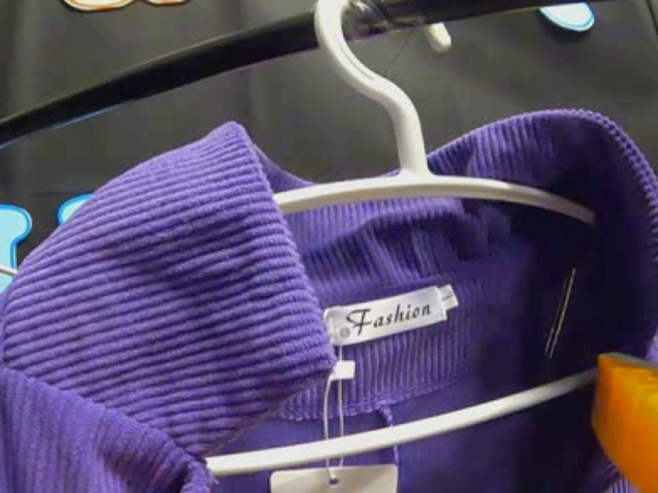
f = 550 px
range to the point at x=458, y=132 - 31.7 in
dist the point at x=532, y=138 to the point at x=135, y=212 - 6.0 in
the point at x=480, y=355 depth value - 8.9 in
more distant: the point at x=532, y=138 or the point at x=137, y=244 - the point at x=532, y=138
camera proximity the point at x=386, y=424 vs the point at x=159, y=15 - the point at x=386, y=424
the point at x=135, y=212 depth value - 5.3 in
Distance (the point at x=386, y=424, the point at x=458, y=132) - 26.9 in
